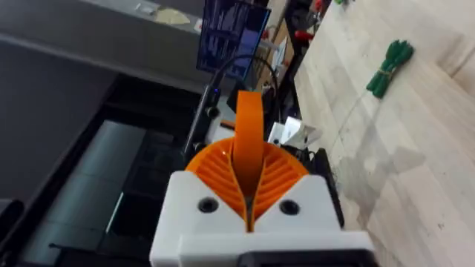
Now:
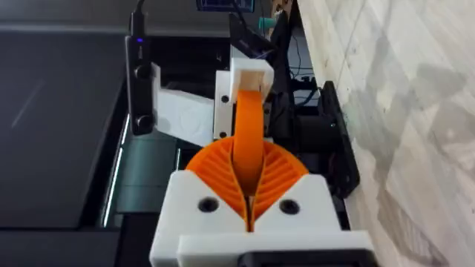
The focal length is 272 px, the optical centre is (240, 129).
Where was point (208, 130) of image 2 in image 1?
hidden
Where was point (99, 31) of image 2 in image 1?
[86, 59]
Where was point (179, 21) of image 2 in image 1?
[166, 69]
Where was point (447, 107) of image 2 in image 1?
[413, 173]
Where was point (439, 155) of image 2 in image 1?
[408, 202]
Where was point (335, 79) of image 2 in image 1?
[328, 148]
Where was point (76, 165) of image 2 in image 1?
[18, 187]
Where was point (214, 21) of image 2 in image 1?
[199, 78]
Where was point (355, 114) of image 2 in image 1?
[344, 175]
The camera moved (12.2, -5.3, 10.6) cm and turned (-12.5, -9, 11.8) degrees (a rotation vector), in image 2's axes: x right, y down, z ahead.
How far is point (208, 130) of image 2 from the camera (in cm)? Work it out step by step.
Same point in image 1: hidden, so can't triangulate
Estimated depth ~ 31.6 cm
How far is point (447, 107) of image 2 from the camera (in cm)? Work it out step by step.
Same point in image 1: (413, 173)
Lens distortion: small
With the camera's turn undone = (413, 173) rotated by (12.5, 9, -11.8) degrees = (481, 70)
Parallax in y = 70 - 107 = -37 px
Pixels from centre = 70 - 129 = -59 px
Depth = (focal length * move down - pixels from centre * move ahead) / parallax = (272 * (-5.3) - (-59) * 10.6) / (-37) = (-1441.6 - (-625.4)) / (-37) = -816.2 / (-37) = 22.1 cm
